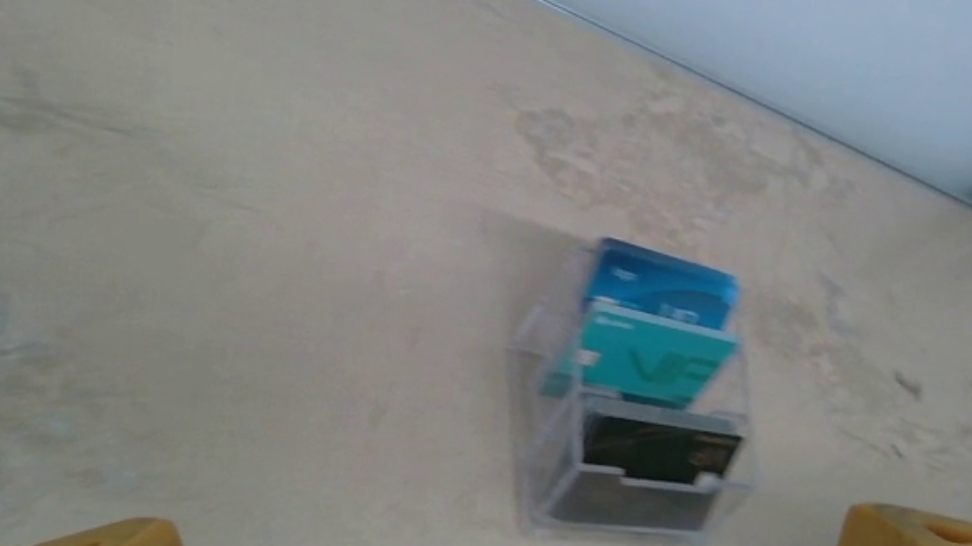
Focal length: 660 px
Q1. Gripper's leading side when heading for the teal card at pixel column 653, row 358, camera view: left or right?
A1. Right

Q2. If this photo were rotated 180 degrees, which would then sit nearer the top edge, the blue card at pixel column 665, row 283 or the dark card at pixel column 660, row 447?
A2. The dark card

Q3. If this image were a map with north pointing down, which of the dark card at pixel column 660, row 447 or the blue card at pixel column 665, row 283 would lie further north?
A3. The dark card

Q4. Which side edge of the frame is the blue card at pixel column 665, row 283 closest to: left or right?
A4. Right

